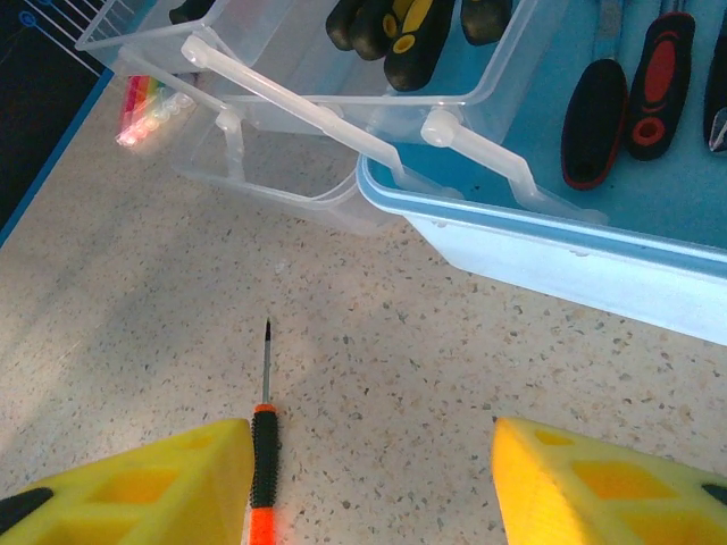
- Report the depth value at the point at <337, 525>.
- 18.6 cm
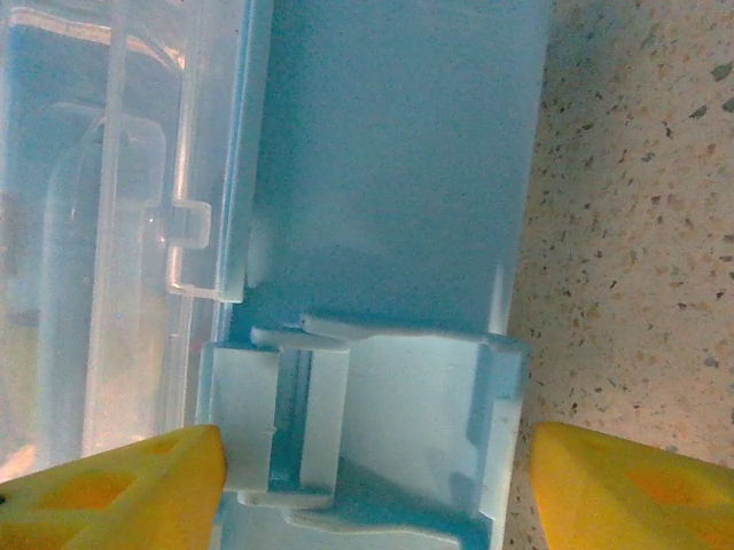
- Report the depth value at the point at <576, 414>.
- 13.0 cm
